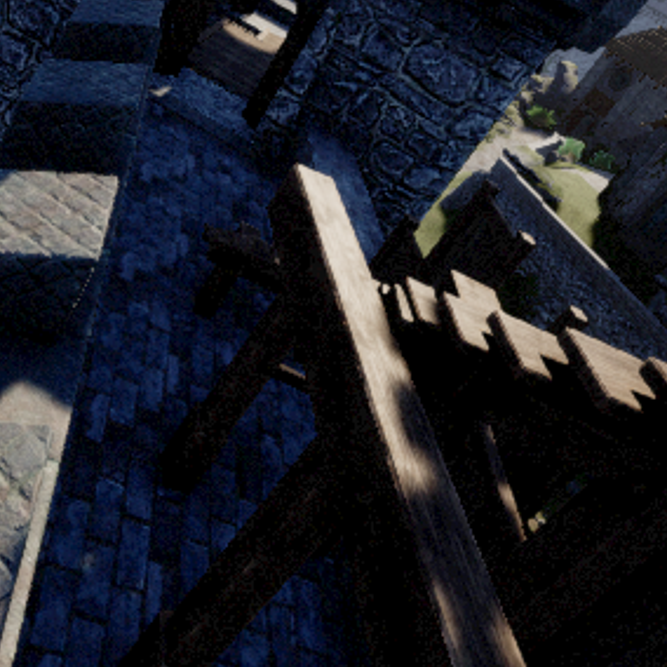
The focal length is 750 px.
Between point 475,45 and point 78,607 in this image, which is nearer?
point 78,607

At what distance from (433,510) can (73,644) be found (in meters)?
3.91

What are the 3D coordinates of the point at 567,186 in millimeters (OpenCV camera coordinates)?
(12928, -8614, 44965)

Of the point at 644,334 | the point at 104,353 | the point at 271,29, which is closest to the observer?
the point at 104,353

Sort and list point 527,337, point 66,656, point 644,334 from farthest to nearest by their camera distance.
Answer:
point 644,334 → point 66,656 → point 527,337

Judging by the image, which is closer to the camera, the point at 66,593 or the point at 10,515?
the point at 10,515

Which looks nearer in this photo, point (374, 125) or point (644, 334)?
point (374, 125)

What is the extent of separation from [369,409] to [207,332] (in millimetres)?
6155

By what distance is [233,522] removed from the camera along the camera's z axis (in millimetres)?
7410

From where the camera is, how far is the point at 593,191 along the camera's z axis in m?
47.0

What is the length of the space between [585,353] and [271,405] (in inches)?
252

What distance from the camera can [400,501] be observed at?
9.50 ft

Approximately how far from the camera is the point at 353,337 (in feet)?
11.4

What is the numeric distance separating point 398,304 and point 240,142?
35.0 feet

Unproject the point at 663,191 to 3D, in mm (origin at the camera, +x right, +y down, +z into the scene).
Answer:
(15804, -7322, 39855)

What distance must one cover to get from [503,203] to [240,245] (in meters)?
34.7

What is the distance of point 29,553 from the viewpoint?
4.78 meters

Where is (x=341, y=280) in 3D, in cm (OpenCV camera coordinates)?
(3, -28, 380)

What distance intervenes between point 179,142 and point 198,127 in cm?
96

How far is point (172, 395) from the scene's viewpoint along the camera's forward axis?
8.07 meters

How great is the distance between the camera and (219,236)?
28.8 feet

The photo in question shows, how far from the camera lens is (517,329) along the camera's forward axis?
10.3 ft

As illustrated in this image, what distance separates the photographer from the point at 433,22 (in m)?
12.2
